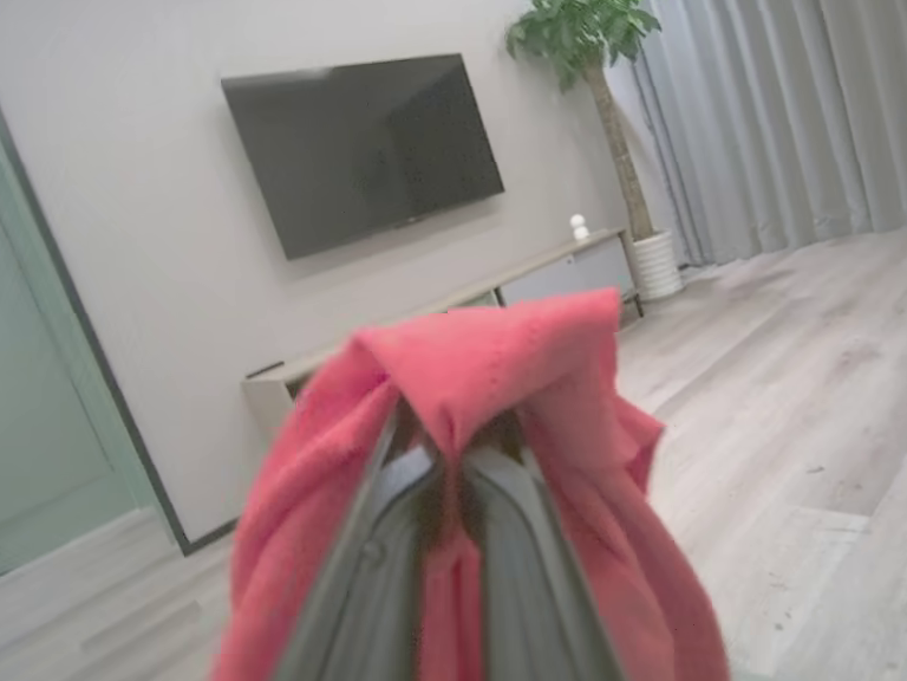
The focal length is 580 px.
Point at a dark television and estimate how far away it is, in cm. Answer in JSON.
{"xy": [366, 141], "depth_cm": 245.4}
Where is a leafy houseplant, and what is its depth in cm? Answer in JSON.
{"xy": [586, 23], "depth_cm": 293.0}
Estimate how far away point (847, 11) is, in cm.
281.1
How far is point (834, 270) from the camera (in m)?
2.649
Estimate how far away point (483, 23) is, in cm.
298.2
